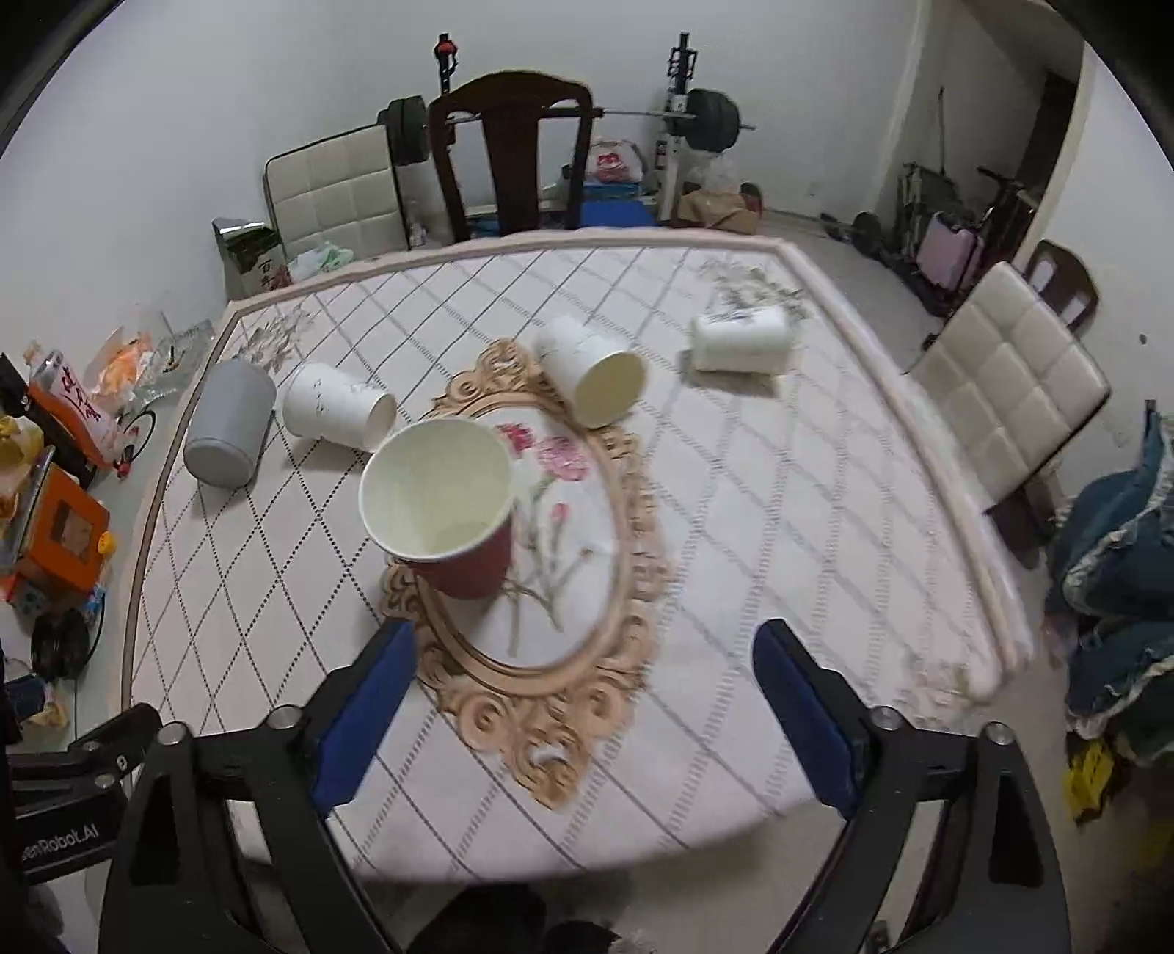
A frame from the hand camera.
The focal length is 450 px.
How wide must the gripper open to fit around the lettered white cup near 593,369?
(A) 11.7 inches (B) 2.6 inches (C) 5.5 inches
(B) 2.6 inches
